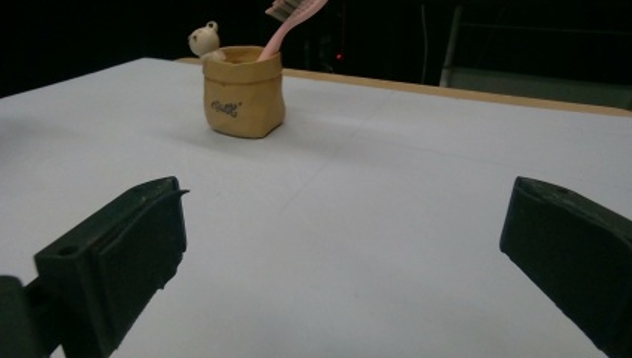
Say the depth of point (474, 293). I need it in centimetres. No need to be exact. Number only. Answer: 17
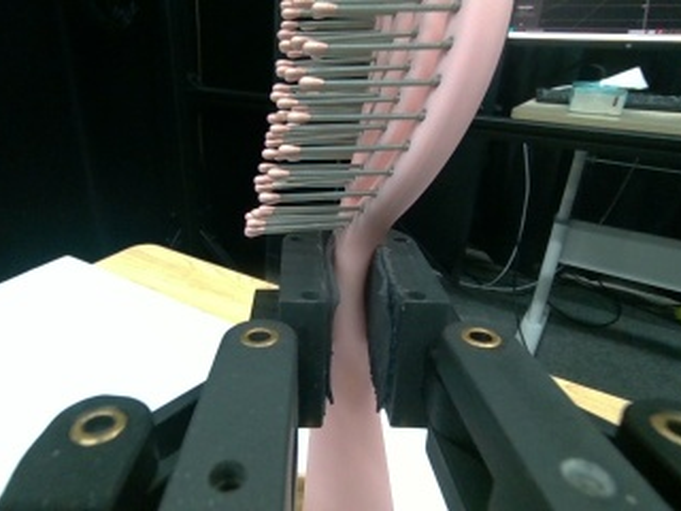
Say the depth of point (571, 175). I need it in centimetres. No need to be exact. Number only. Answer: 137
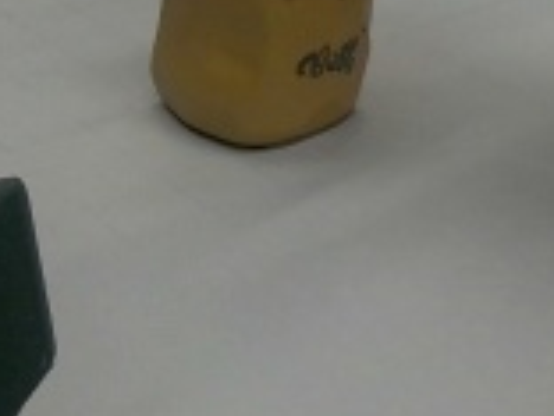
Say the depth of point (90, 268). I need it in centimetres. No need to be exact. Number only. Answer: 23
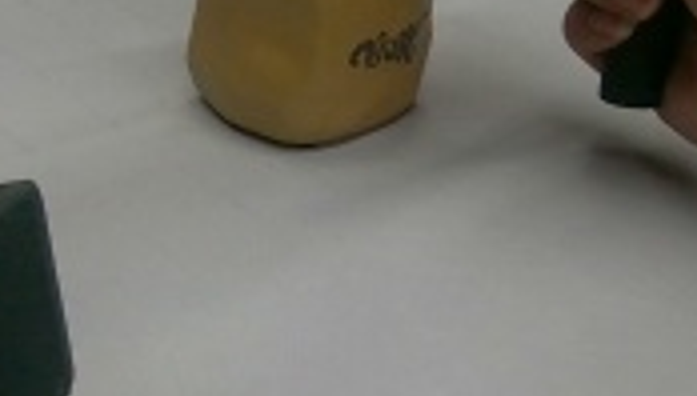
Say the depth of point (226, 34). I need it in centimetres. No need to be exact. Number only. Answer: 28
